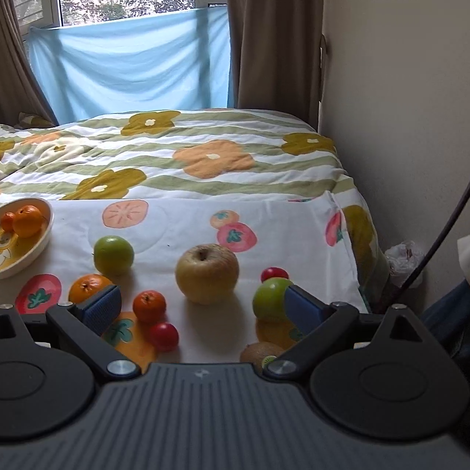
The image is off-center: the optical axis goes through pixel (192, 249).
1. Taking the camera as the origin, where is the kiwi? Express it as x, y, z in centimeters along x forward, y right, z down.
(23.3, 5.8, 12.2)
